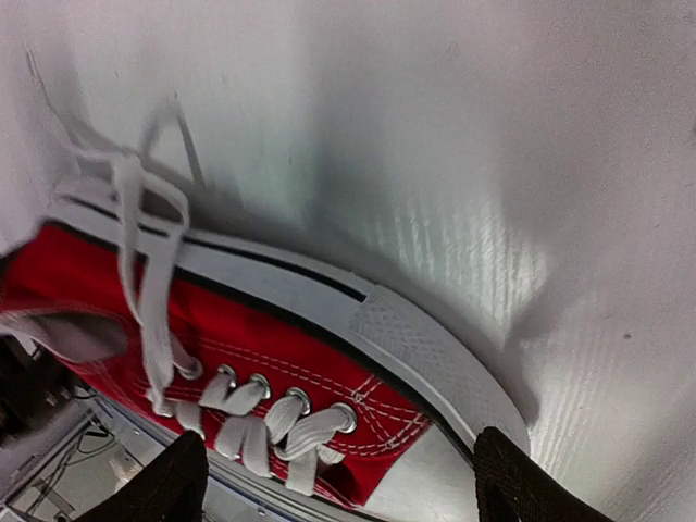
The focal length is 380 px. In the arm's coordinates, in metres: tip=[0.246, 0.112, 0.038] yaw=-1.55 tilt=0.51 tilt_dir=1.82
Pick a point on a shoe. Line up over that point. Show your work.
Shoe: at (330, 390)
Where the gripper would land: (375, 403)
Gap right in the picture ≈ -0.014 m
Gap up in the picture ≈ -0.001 m
Picture right, in the arm's axes = (cos(yaw), sin(yaw)) = (cos(-1.55), sin(-1.55)) = (0.021, -1.000)
Picture up, in the arm's axes = (-sin(yaw), cos(yaw)) = (1.000, 0.021)
Move = gap right * picture right + gap up * picture up = -0.014 * (0.021, -1.000) + (-0.001) * (1.000, 0.021) = (-0.001, 0.014) m
Goal = tip + move = (0.246, 0.112) + (-0.001, 0.014) = (0.245, 0.126) m
Length of the move = sqrt((-0.001)^2 + 0.014^2) = 0.014 m
Lined up before moving (within 0.02 m)? 0.014 < 0.02, so yes
